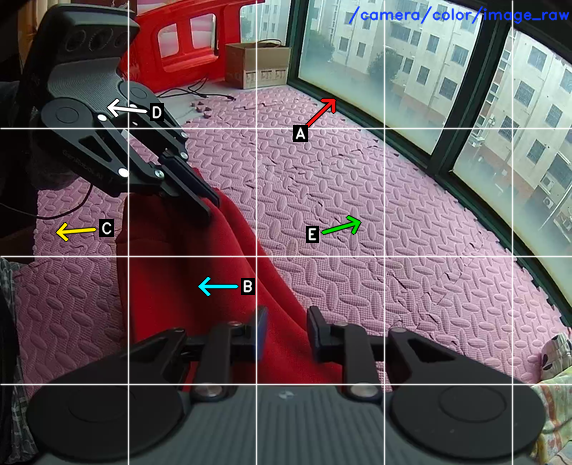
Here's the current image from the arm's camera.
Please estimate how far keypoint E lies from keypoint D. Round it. 33 centimetres.
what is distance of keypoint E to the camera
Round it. 37 centimetres.
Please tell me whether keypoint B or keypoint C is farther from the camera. Keypoint C.
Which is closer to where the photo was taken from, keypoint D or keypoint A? Keypoint D.
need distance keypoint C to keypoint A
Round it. 74 centimetres.
